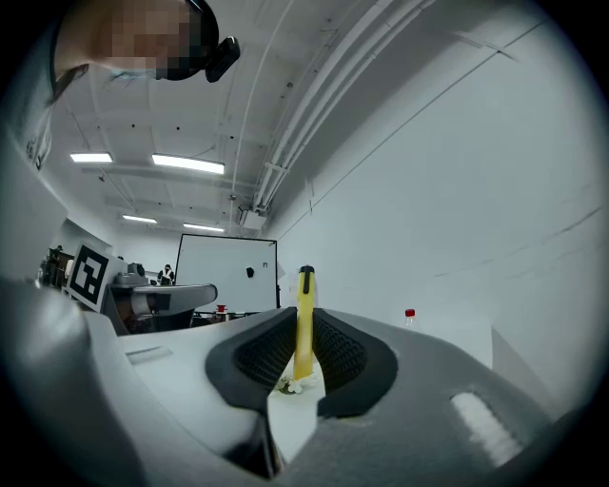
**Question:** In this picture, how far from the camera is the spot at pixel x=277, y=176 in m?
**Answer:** Maybe 2.05 meters.

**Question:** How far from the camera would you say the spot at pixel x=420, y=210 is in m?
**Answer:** I'd estimate 0.73 meters.

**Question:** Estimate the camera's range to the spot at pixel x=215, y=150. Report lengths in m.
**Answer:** 2.20 meters from the camera.

